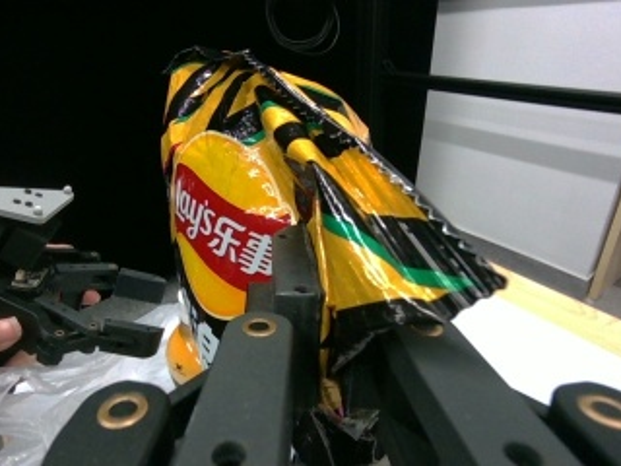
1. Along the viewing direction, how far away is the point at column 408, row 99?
143.7 cm
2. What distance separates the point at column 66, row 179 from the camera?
106.2 cm
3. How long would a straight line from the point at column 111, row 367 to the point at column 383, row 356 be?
34.8 cm
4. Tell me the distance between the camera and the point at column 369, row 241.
7.9 cm
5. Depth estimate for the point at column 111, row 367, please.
35.4 cm
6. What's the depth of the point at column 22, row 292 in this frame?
25.8 cm
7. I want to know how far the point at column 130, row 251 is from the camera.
125.1 cm
